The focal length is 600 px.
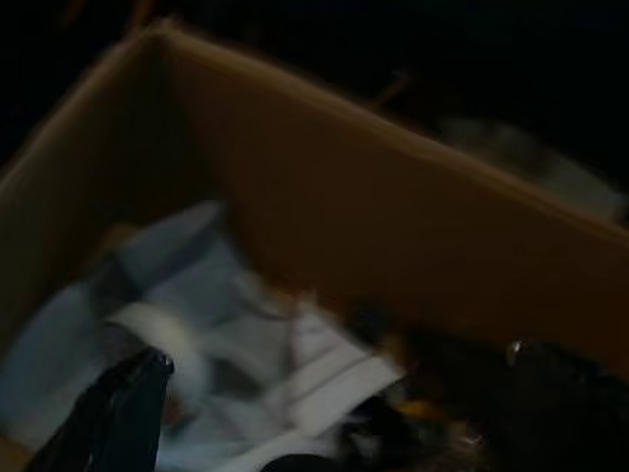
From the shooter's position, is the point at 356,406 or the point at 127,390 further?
the point at 356,406

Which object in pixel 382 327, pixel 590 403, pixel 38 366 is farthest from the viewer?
pixel 382 327

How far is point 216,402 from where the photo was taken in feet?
1.298

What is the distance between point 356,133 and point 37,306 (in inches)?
9.26

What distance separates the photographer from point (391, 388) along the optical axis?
421 millimetres

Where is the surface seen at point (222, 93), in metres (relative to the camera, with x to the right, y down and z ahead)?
(-0.064, -0.098, 0.415)

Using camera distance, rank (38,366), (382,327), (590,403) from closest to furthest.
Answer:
(590,403) < (38,366) < (382,327)

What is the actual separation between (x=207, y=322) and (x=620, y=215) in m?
0.384

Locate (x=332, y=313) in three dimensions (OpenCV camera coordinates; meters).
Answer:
(0.015, 0.066, 0.501)

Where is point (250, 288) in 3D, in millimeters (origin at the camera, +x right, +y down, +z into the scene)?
(-50, 41, 464)

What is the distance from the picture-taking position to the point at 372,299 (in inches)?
19.40

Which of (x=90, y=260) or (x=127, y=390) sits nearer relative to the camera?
(x=127, y=390)

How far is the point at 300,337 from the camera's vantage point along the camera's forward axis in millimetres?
438

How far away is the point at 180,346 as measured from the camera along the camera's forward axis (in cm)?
35.6

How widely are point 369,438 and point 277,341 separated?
0.343ft

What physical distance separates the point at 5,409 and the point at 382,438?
0.231 m

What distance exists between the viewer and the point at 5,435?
0.322 m

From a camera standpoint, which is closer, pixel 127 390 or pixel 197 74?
pixel 127 390

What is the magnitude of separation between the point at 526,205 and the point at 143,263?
10.62 inches

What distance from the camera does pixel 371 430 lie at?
39.2cm

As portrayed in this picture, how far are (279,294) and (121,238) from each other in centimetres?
13.4

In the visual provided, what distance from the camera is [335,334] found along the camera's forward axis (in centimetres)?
44.3

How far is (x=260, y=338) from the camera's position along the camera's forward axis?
44.7 cm
